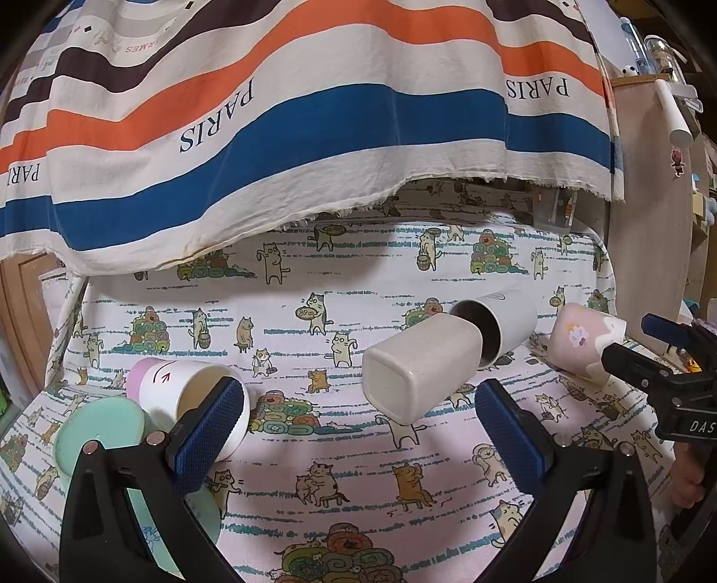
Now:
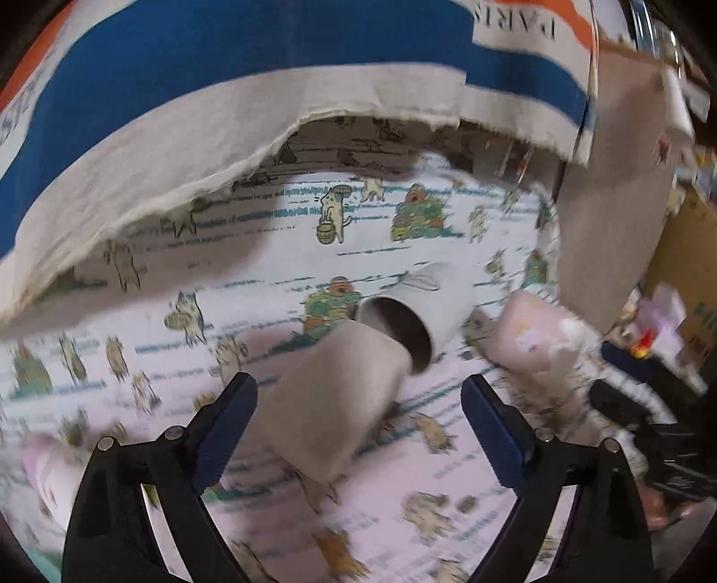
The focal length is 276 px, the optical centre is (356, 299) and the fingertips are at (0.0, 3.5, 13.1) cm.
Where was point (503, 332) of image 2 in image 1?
[558, 334]
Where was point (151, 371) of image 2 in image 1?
[273, 348]
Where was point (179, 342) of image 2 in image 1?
[303, 330]
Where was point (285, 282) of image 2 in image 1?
[392, 297]
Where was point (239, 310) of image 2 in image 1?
[356, 313]
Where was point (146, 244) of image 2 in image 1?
[294, 251]
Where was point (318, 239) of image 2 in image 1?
[418, 266]
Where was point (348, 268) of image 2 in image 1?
[439, 292]
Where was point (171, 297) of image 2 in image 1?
[305, 295]
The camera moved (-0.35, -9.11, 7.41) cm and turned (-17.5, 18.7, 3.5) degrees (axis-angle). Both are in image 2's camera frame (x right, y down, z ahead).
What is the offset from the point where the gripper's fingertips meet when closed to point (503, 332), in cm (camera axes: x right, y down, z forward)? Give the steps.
Same point in image 1: (558, 334)
Lens distortion: significant, but it mostly cancels in the depth
Corrected for the turn = (558, 334) rotated by (17.5, -18.7, -3.5) degrees = (443, 241)
Shift in y = 241 - 332 = -91 px
Pixels from centre = 241 - 299 = -58 px
Depth = (focal length · move down - pixels from centre · move ahead) / shift = (276 · (-9.11) - (-58) · 7.41) / (-91) = (-2514.36 - (-429.78)) / (-91) = -2084.58 / (-91) = 22.9 cm
Right of the camera ≈ 13.6 cm
Down from the camera ≈ 3.0 cm
Offset = (right, down, depth) - fingertips = (13.6, 3.0, 22.9) - (0.0, 3.5, 13.1) = (13.6, -0.5, 9.8) cm
Would closing now pinch that exact spot? no
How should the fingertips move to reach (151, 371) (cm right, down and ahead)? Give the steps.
Same point in image 1: (273, 348)
Lens distortion: too large to triangulate
Depth ≈ 20.2 cm
Right of the camera ≈ -19.6 cm
Down from the camera ≈ 6.8 cm
Offset = (right, down, depth) - fingertips = (-19.6, 6.8, 20.2) - (0.0, 3.5, 13.1) = (-19.6, 3.3, 7.1) cm
Would closing now pinch that exact spot? no
